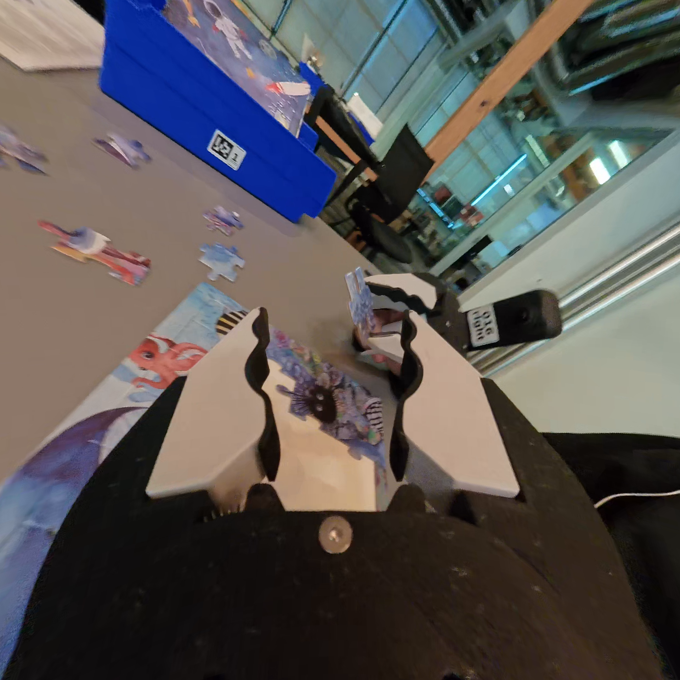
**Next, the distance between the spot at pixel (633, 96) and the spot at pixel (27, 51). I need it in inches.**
~183 inches

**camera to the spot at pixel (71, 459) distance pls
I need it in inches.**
That's 5 inches.

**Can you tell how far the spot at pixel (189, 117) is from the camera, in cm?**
About 35 centimeters from the camera.

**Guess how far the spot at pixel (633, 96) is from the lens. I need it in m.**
Maybe 2.84 meters.

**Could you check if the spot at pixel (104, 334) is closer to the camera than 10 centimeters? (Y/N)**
N

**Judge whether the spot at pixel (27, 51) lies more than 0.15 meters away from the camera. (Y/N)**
Y

